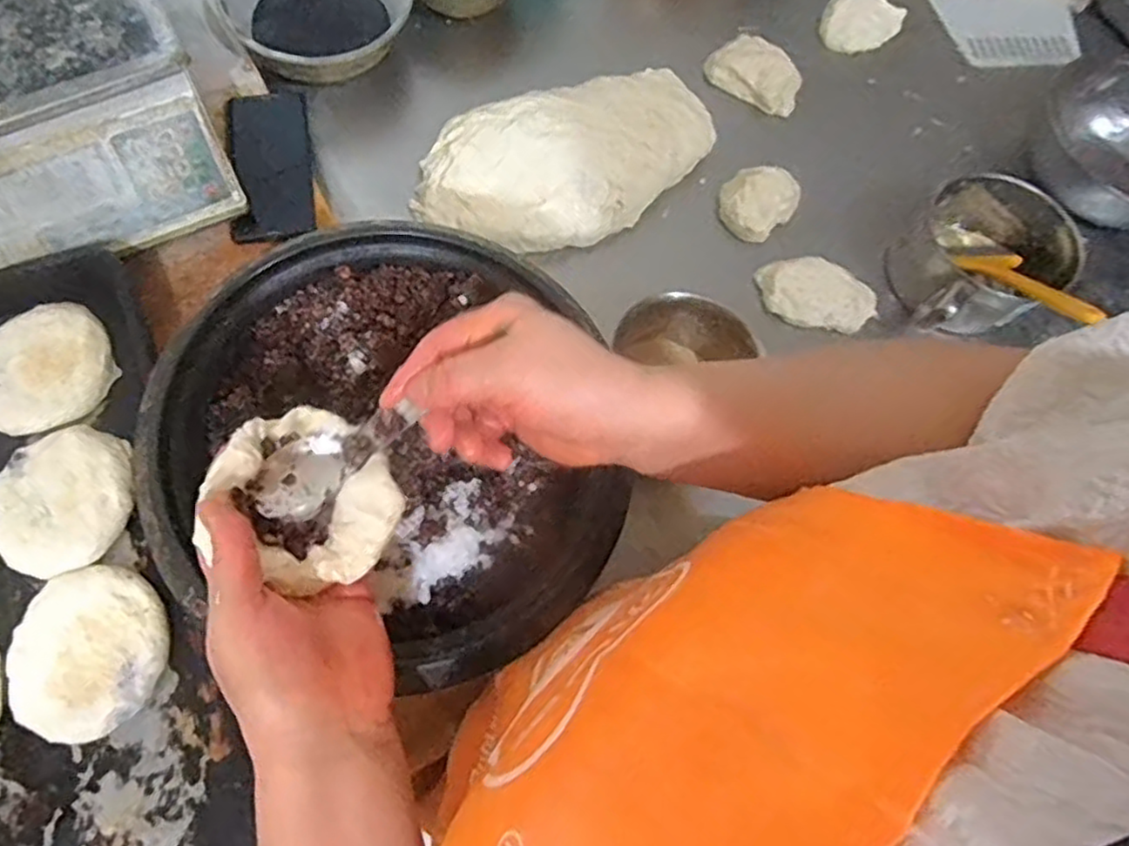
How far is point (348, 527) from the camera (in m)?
0.349
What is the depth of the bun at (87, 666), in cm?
48.2
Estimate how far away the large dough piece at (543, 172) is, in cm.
67.6
